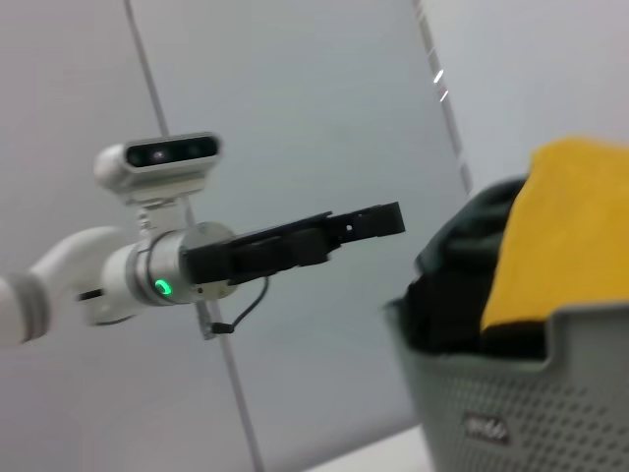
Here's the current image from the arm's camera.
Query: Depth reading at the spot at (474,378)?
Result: 44.2cm
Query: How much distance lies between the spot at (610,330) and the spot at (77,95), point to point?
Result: 67.4cm
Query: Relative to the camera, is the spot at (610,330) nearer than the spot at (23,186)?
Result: Yep
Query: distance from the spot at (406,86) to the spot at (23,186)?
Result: 52.2cm
